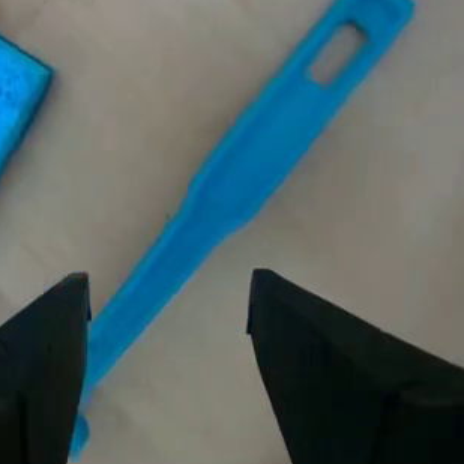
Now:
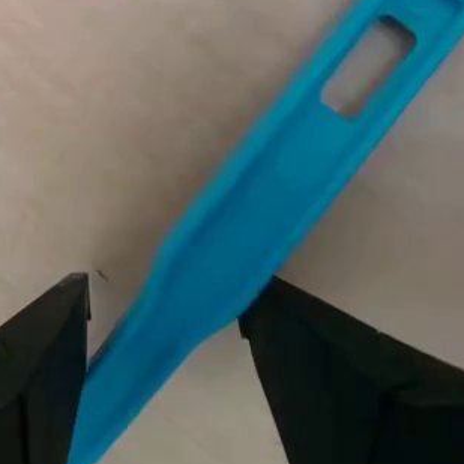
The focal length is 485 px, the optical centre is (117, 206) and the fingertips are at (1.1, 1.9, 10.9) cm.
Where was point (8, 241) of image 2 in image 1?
[100, 188]
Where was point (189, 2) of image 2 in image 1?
[232, 17]
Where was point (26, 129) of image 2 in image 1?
[125, 108]
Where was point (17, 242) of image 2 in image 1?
[106, 189]
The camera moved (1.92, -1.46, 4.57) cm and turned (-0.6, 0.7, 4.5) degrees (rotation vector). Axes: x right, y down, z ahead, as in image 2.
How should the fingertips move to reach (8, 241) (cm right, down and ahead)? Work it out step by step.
Match in image 1: (100, 188)
Lens distortion: small
Without the rotation = (100, 188) rotated by (0.6, -0.7, -4.5) degrees = (93, 185)
Parallax in x = 93 − 8 = 85 px
Pixels from centre = 93 − 117 = -24 px
Depth = (focal length × move right − pixels from centre × move ahead) / parallax = (485 × 1.92 − (-24) × 4.57) / 85 = (931.2 − (-109.68)) / 85 = 1040.88 / 85 = 12.2 cm
Right of the camera = (x − centre x) × depth / focal length = (8 − 117) × 12.2 / 485 = -2.7 cm
Down from the camera = (y − centre y) × depth / focal length = (241 − 206) × 12.2 / 485 = 0.9 cm
Offset = (right, down, depth) − fingertips = (-2.7, 0.9, 12.2) − (1.1, 1.9, 10.9) = (-3.8, -1.0, 1.3) cm
Between the fingers? no
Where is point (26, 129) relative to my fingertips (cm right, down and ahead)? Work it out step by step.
Match in image 1: (125, 108)
Lens distortion: small
Without the rotation = (125, 108) rotated by (0.6, -0.7, -4.5) degrees = (111, 103)
Parallax in x = 111 − 26 = 85 px
Pixels from centre = 111 − 117 = -6 px
Depth = (focal length × move right − pixels from centre × move ahead) / parallax = (485 × 1.92 − (-6) × 4.57) / 85 = (931.2 − (-27.42)) / 85 = 958.62 / 85 = 11.3 cm
Right of the camera = (x − centre x) × depth / focal length = (26 − 117) × 11.3 / 485 = -2.1 cm
Down from the camera = (y − centre y) × depth / focal length = (129 − 206) × 11.3 / 485 = -1.8 cm
Offset = (right, down, depth) − fingertips = (-2.1, -1.8, 11.3) − (1.1, 1.9, 10.9) = (-3.2, -3.7, 0.4) cm
Between the fingers? no
